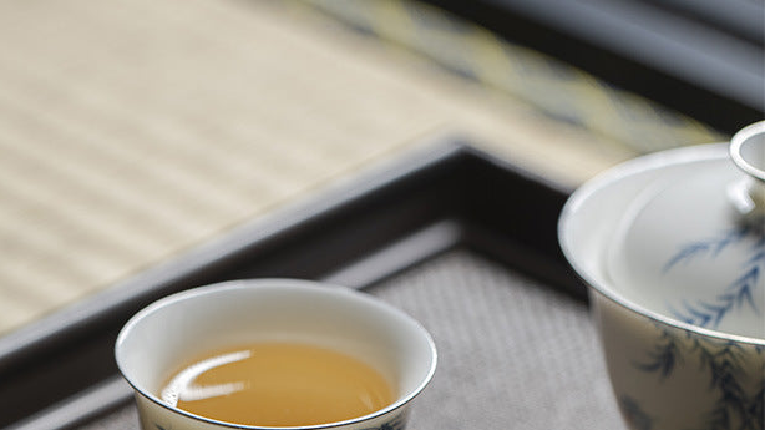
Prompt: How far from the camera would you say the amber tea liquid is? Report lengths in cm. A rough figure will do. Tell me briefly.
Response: Somewhere near 47 cm.

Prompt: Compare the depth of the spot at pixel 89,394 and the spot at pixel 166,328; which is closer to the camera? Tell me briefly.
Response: The spot at pixel 166,328 is nearer the lens.

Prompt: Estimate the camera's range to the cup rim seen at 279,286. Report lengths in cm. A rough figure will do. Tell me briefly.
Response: It's roughly 49 cm from the lens.

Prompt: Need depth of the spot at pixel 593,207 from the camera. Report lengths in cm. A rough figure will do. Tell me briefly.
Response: The depth is 52 cm.

